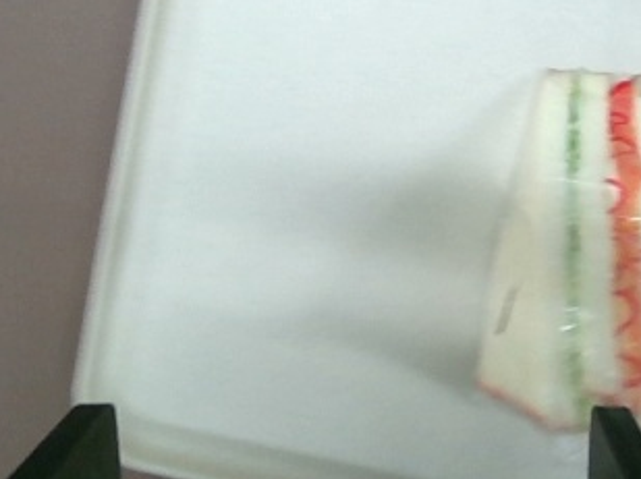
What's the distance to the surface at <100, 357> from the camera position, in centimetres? 37.9 centimetres
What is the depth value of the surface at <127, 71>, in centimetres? 34.5 centimetres
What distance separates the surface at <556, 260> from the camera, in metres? 0.275 metres
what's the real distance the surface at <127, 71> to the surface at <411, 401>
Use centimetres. 18.9 centimetres
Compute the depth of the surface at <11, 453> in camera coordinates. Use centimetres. 39.9 centimetres
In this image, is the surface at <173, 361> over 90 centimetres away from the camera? No
